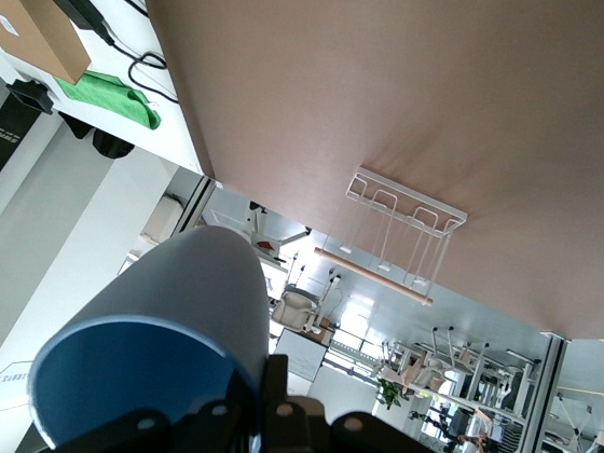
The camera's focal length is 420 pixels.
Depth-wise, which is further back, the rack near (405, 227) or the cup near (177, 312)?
the rack

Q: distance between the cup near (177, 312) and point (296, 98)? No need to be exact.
0.61 m

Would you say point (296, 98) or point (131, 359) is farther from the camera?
point (296, 98)

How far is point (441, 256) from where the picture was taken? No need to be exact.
0.91 m

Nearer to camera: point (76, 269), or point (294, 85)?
point (294, 85)

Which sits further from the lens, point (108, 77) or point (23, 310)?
point (23, 310)

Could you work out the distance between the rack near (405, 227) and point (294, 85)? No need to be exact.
0.44 m

